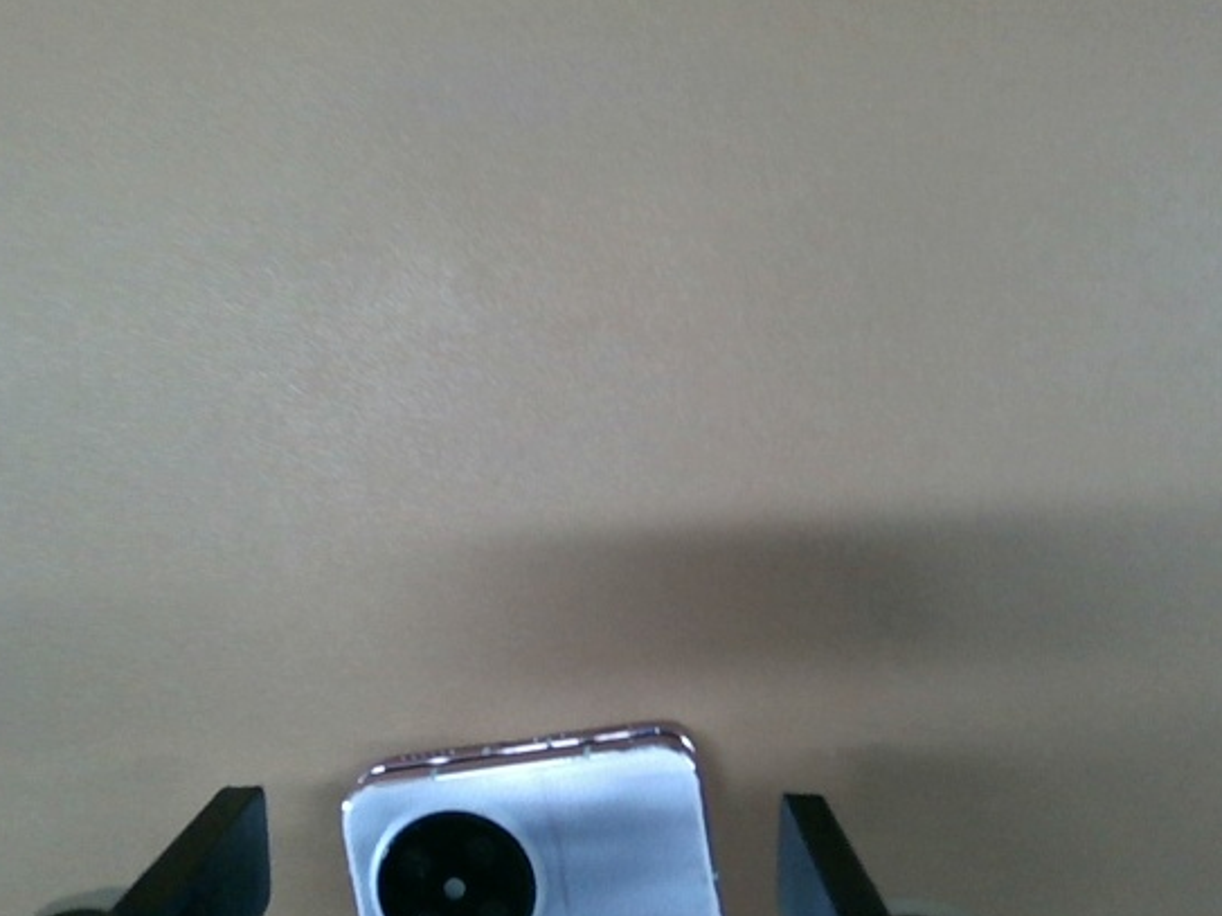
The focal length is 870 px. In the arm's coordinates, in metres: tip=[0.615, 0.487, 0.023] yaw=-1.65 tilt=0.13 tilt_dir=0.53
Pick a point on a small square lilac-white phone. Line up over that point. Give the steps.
Small square lilac-white phone: pixel (538, 878)
Going straight down, the gripper lands at: (538, 795)
Offset right in the image ≈ 0.000 m
Offset up in the image ≈ -0.018 m
Image right, in the arm's axes = (cos(yaw), sin(yaw)) = (cos(-1.65), sin(-1.65)) = (-0.079, -0.997)
Image up, in the arm's axes = (-sin(yaw), cos(yaw)) = (0.997, -0.079)
Move = offset right × image right + offset up × image up = 0.000 × (-0.079, -0.997) + (-0.018) × (0.997, -0.079) = (-0.018, 0.001) m
Target = tip + move = (0.615, 0.487) + (-0.018, 0.001) = (0.597, 0.488) m
Distance to move = √((-0.018)² + 0.001²) = 0.018 m
Lined up before the move (within 0.02 m)? 0.018 < 0.02, so yes
